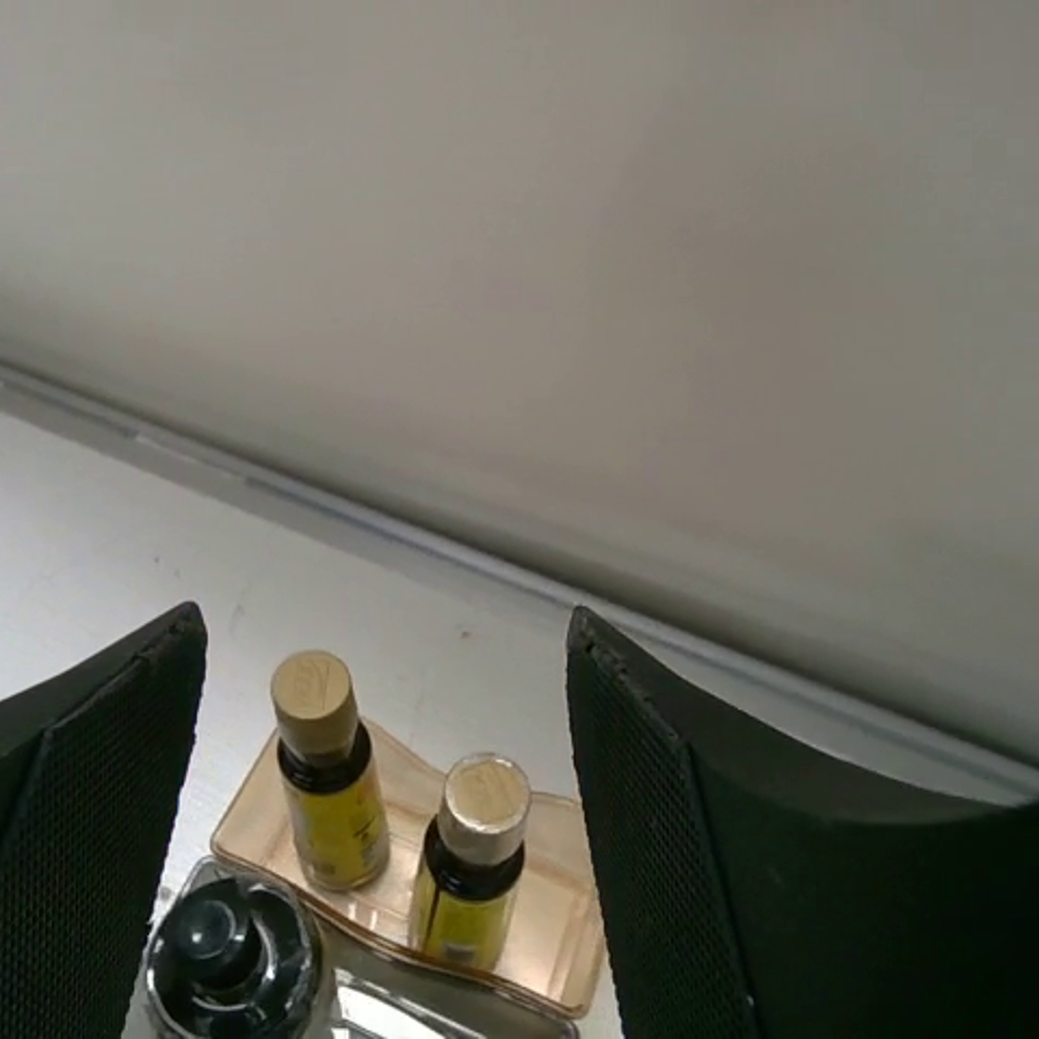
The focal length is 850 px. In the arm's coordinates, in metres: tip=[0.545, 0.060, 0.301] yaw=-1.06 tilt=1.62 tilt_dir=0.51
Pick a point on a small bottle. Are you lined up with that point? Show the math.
Small bottle: at (323, 737)
Going straight down, the gripper lands at: (392, 1016)
Offset right in the picture ~ -0.024 m
Offset up in the picture ~ 0.056 m
Picture right, in the arm's axes = (cos(yaw), sin(yaw)) = (cos(-1.06), sin(-1.06)) = (0.489, -0.872)
Picture up, in the arm's axes = (-sin(yaw), cos(yaw)) = (0.872, 0.489)
Move = offset right * picture right + offset up * picture up = -0.024 * (0.489, -0.872) + 0.056 * (0.872, 0.489) = (0.037, 0.048) m
New position = tip + move = (0.545, 0.060) + (0.037, 0.048) = (0.582, 0.108) m
Length of the move = sqrt(0.037**2 + 0.048**2) = 0.061 m
Lined up (within 0.02 m)? 0.061 >= 0.02, so no
